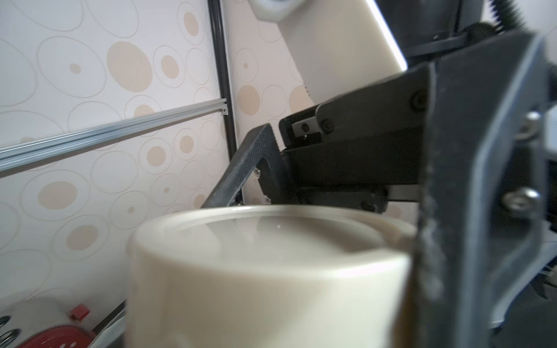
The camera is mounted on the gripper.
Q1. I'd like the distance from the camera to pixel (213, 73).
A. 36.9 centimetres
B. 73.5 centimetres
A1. B. 73.5 centimetres

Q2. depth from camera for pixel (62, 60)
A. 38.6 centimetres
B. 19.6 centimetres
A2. A. 38.6 centimetres

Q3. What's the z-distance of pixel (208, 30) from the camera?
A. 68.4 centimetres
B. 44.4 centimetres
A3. A. 68.4 centimetres

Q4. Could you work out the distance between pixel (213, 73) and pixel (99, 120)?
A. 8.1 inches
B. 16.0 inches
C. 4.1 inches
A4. B. 16.0 inches

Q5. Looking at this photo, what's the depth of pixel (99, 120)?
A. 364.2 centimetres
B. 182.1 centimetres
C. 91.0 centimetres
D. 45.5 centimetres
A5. D. 45.5 centimetres

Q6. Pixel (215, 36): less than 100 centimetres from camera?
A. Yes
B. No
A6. A. Yes

